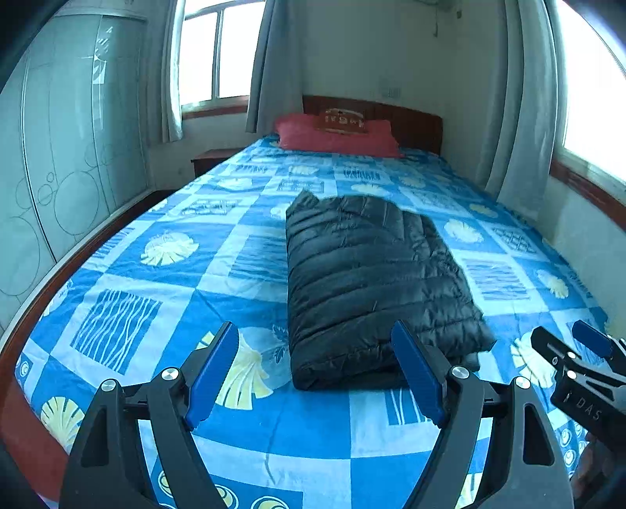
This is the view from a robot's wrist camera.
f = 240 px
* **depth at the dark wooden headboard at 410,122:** 1501mm
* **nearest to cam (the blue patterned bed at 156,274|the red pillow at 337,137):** The blue patterned bed
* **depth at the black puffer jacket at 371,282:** 273mm
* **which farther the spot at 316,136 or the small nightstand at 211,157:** The small nightstand at 211,157
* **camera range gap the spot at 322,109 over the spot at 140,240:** 1075mm
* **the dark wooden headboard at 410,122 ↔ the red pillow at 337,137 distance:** 683mm
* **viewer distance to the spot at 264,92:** 1415mm
